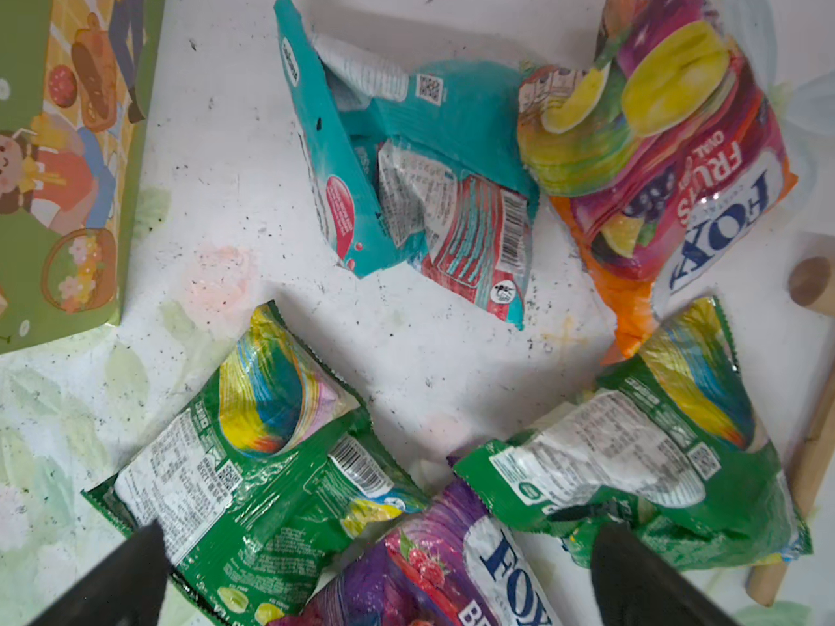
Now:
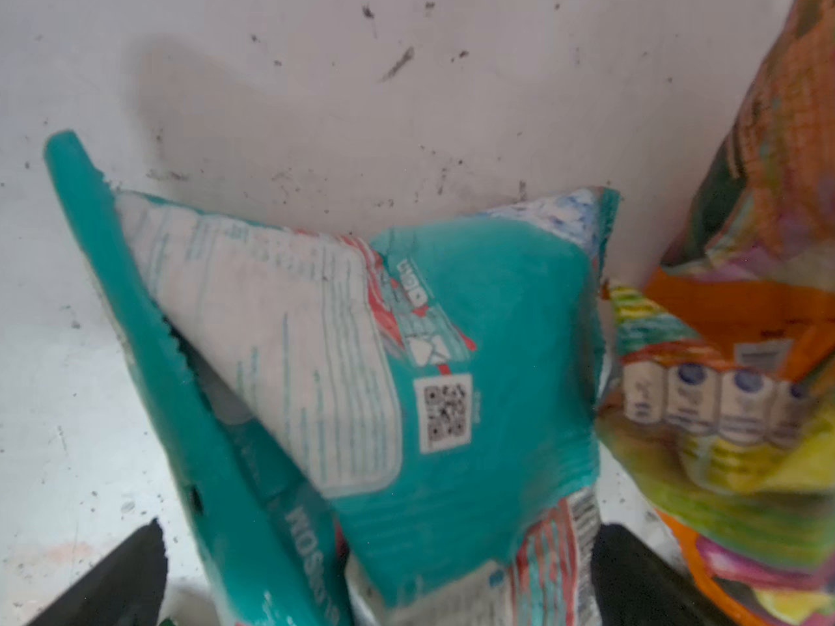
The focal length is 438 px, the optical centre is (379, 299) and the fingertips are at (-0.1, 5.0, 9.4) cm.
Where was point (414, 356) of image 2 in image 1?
[418, 70]
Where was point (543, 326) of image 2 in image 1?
[487, 86]
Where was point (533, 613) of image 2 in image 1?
[470, 215]
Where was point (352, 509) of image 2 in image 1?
[384, 101]
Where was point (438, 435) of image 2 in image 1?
[424, 93]
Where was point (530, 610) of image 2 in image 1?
[468, 212]
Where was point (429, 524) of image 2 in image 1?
[418, 122]
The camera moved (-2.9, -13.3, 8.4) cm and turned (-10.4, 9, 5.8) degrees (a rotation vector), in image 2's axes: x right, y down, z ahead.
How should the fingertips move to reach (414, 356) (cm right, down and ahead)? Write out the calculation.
In image 1: (418, 70)
Lens distortion: small, but non-square pixels can throw off triangulation
Estimated depth: about 8.2 cm
Right of the camera = (x - centre x) * depth / focal length = (414 - 379) * 8.2 / 438 = 0.7 cm
Down from the camera = (y - centre y) * depth / focal length = (356 - 299) * 8.2 / 438 = 1.1 cm
From the fingertips = (right, down, depth) - fingertips = (0.7, 1.1, 8.2) - (-0.1, 5.0, 9.4) = (0.8, -3.9, -1.2) cm
Between the fingers? no
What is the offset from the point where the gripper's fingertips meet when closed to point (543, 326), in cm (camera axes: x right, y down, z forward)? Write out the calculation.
In image 1: (487, 86)
Lens distortion: small, but non-square pixels can throw off triangulation
Estimated depth: about 9.7 cm
Right of the camera = (x - centre x) * depth / focal length = (543 - 379) * 9.7 / 438 = 3.6 cm
Down from the camera = (y - centre y) * depth / focal length = (326 - 299) * 9.7 / 438 = 0.6 cm
From the fingertips = (right, down, depth) - fingertips = (3.6, 0.6, 9.7) - (-0.1, 5.0, 9.4) = (3.7, -4.4, 0.3) cm
Between the fingers? no
